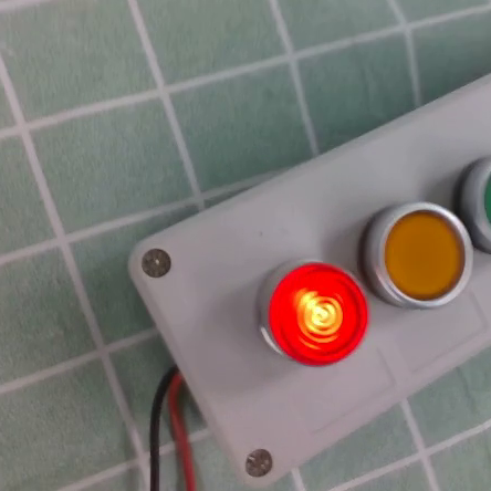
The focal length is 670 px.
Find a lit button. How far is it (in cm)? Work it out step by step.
Position in the image: (314, 314)
Edges: (269, 295), (365, 334)
Apparent size = sqrt((365 - 269)**2 + (334 - 295)**2) = 104 px
Real size ~ 2.5 cm
Depth = focal length * real size / apparent size = 670 * 2.5 / 104 = 16.1 cm
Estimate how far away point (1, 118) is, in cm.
21.5
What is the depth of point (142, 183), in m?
0.225
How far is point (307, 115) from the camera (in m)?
0.240
